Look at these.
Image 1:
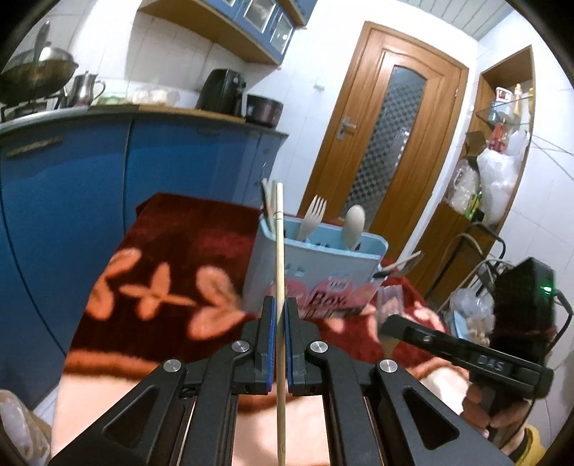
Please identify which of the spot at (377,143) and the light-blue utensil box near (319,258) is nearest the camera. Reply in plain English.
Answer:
The nearer one is the light-blue utensil box near (319,258).
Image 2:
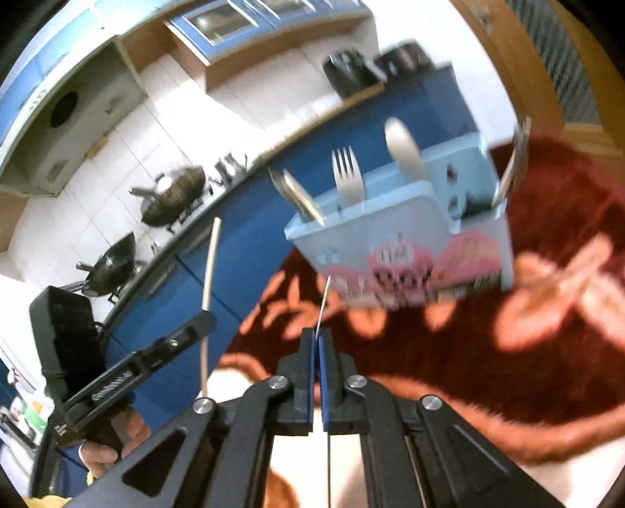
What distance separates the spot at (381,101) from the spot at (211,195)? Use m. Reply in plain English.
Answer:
roughly 0.77 metres
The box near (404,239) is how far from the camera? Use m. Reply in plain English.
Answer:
Estimated at 0.17 metres.
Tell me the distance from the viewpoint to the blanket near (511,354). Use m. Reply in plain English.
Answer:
Maybe 0.11 metres.
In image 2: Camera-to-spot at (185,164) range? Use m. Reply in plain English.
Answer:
1.03 metres, roughly.
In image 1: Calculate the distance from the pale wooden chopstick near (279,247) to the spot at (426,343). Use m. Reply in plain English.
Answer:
Somewhere around 0.14 metres.
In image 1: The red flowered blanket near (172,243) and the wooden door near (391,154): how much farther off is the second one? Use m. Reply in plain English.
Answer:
Close to 1.00 metres.
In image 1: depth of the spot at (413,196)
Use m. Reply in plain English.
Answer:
Close to 1.36 metres.
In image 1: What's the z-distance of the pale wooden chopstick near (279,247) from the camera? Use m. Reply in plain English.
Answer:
I'd say 0.14 metres.
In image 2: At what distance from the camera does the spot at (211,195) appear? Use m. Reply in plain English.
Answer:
Somewhere near 0.90 metres.
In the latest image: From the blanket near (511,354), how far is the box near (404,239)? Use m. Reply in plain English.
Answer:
Looks like 0.12 metres.
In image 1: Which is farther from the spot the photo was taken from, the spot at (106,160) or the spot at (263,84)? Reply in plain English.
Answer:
It would be the spot at (263,84).
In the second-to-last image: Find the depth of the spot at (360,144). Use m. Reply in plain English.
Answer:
Maybe 1.36 metres.
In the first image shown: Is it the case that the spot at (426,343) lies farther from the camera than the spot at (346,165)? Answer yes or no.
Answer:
No
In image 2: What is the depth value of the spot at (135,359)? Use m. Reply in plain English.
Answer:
Maybe 0.11 metres.
